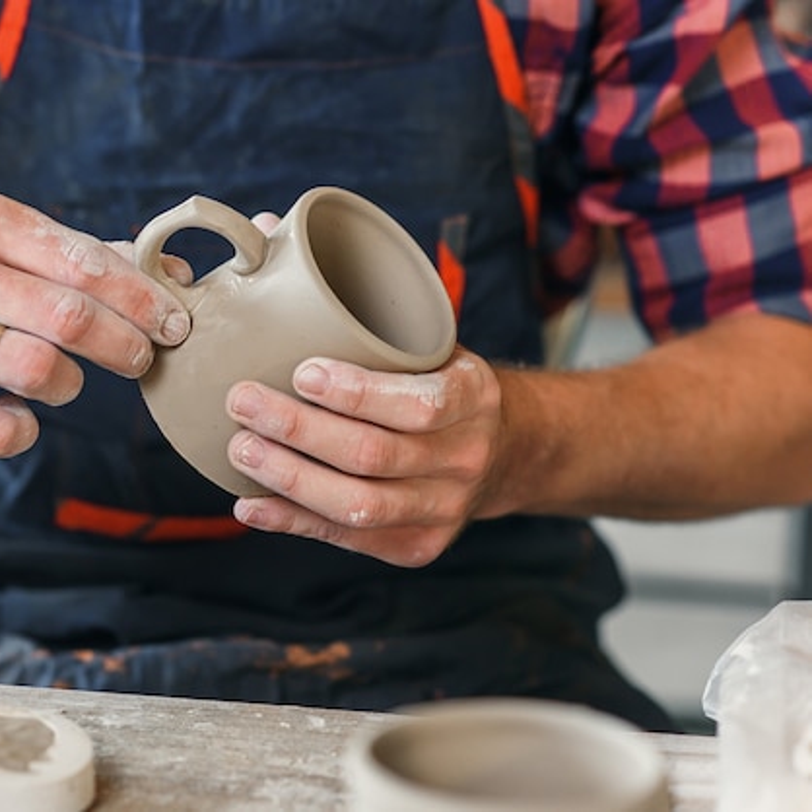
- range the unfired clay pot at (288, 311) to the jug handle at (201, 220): 45 millimetres
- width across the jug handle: 43 millimetres
